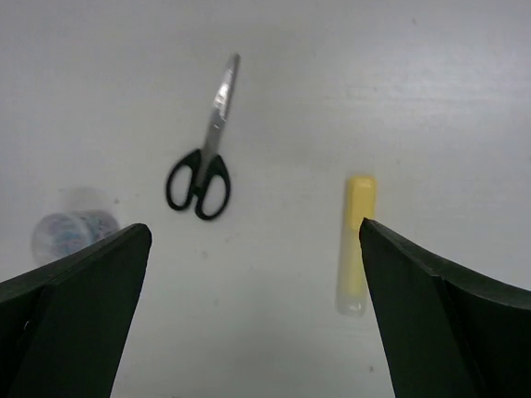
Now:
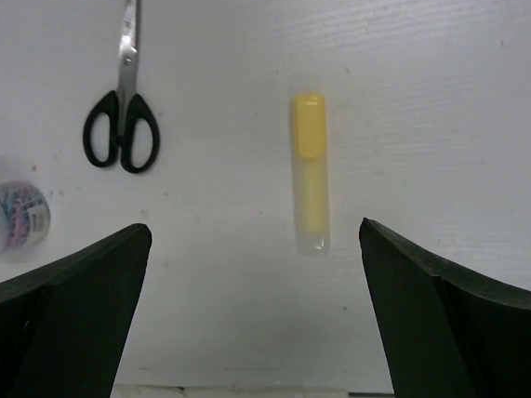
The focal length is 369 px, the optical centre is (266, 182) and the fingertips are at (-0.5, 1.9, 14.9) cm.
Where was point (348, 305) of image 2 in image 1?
[375, 366]
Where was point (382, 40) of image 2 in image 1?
[430, 142]
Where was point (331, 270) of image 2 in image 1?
[364, 331]
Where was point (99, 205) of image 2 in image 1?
[168, 242]
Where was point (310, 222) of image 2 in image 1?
[350, 285]
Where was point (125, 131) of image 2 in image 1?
[202, 183]
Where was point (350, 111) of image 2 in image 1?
[396, 196]
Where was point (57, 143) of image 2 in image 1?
[140, 184]
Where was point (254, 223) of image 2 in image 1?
[300, 279]
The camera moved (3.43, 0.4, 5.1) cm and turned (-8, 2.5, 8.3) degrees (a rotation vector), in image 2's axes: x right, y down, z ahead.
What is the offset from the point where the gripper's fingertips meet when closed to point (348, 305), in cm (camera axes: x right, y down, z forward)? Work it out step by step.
Same point in image 1: (375, 366)
Lens distortion: small
Corrected for the turn = (375, 366) rotated by (8, -2.5, -8.3) degrees = (373, 289)
Shift in x = 373 − 348 = 25 px
Pixels from centre = 373 − 266 = 107 px
Depth = (focal length × move right − pixels from centre × move ahead) / shift = (369 × 3.43 − 107 × 5.1) / 25 = (1265.67 − 545.7) / 25 = 719.97 / 25 = 28.8 cm
Right of the camera = (x − centre x) × depth / focal length = (348 − 266) × 28.8 / 369 = 6.4 cm
Down from the camera = (y − centre y) × depth / focal length = (305 − 182) × 28.8 / 369 = 9.6 cm
From the fingertips = (right, down, depth) − fingertips = (6.4, 9.6, 28.8) − (-0.5, 1.9, 14.9) = (6.9, 7.7, 13.9) cm
If I closed now, would that point be between the fingertips? no
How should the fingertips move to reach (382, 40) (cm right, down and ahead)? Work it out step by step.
Same point in image 1: (430, 142)
Lens distortion: small, but the parallax is too slight for a reliable depth
Depth by eye ≈ 25.0 cm
Right of the camera = (x − centre x) × depth / focal length = (382 − 266) × 25.0 / 369 = 7.9 cm
Down from the camera = (y − centre y) × depth / focal length = (40 − 182) × 25.0 / 369 = -9.6 cm
From the fingertips = (right, down, depth) − fingertips = (7.9, -9.6, 25.0) − (-0.5, 1.9, 14.9) = (8.4, -11.5, 10.1) cm
If I closed now, would that point be between the fingertips? no
